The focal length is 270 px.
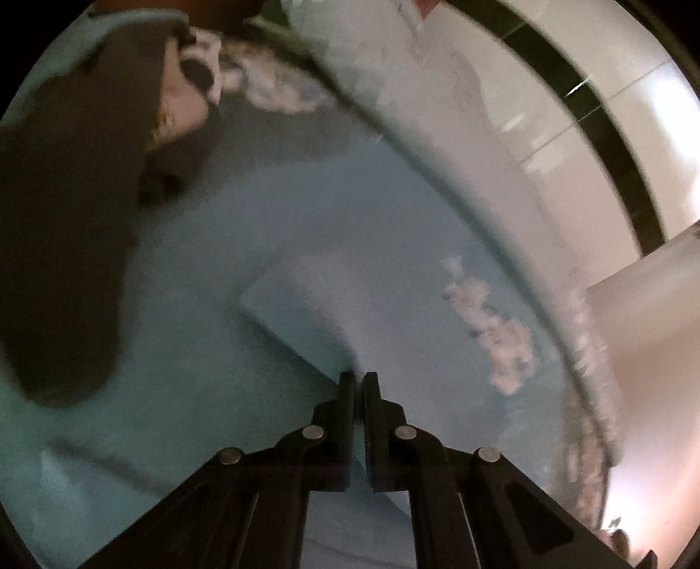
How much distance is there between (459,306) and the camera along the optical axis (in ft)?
0.951

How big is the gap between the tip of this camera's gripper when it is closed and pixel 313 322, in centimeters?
5.3

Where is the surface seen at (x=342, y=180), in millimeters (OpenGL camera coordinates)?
(-10, 134, -262)

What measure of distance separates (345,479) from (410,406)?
13.9 centimetres

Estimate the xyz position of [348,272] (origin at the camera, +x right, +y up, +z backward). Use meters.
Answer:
(-0.004, 0.027, -0.210)

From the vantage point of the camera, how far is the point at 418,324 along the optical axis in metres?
0.237

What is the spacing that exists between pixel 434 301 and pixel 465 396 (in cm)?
10.0

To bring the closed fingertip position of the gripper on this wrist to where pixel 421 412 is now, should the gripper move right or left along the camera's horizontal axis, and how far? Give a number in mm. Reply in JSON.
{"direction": "right", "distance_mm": 54}

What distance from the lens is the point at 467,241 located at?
0.371 metres

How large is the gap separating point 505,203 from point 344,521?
521 millimetres

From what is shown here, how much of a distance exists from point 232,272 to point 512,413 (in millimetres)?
331

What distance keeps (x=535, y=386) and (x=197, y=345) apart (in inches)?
16.79

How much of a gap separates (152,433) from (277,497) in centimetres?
9.5

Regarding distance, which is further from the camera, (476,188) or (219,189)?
(476,188)

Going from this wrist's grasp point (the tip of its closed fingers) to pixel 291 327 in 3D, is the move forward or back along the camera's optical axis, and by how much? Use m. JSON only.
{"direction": "forward", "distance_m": 0.031}

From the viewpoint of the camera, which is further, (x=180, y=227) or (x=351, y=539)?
(x=180, y=227)

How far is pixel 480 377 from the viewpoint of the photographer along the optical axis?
26.0 cm

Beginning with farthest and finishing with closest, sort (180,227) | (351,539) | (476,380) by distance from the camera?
(476,380) → (180,227) → (351,539)

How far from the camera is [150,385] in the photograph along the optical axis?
0.105 meters

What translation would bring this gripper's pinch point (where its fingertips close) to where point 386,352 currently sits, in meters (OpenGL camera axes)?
(0.026, 0.001, -0.070)

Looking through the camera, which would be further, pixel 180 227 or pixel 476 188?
pixel 476 188

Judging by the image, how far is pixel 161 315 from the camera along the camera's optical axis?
0.399 feet

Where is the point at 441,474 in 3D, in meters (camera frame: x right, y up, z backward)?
(0.023, -0.042, -0.057)

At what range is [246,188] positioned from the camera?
189 mm

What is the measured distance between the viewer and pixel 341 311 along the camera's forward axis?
0.188 metres

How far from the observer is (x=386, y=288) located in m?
0.231

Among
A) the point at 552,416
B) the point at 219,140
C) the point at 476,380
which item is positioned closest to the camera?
the point at 219,140
